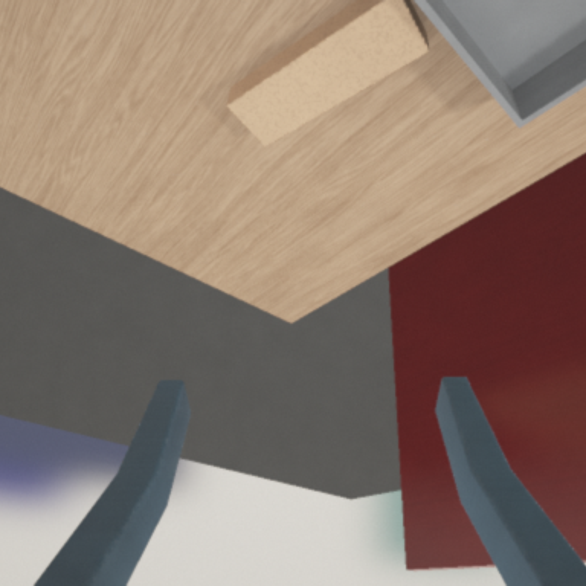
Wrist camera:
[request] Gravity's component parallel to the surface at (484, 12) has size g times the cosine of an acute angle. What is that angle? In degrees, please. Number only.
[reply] 90
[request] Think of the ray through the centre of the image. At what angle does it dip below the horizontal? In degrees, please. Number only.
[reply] 34
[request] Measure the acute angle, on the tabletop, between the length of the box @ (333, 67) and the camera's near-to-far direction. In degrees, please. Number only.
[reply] 50
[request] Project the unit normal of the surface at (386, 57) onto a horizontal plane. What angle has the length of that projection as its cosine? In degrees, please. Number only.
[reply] 90
